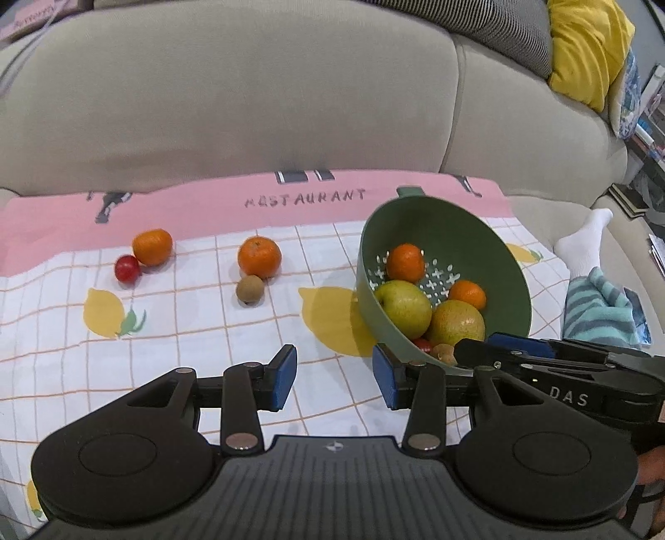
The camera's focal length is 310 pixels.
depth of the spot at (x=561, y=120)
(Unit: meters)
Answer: 0.530 m
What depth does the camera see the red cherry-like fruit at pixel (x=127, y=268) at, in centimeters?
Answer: 26.6 cm
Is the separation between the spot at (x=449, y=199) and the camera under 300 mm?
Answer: No
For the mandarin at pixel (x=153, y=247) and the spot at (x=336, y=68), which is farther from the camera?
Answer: The spot at (x=336, y=68)
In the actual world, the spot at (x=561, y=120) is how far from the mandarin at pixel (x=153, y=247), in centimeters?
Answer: 85.6 cm
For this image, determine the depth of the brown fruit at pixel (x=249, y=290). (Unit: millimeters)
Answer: 286 mm
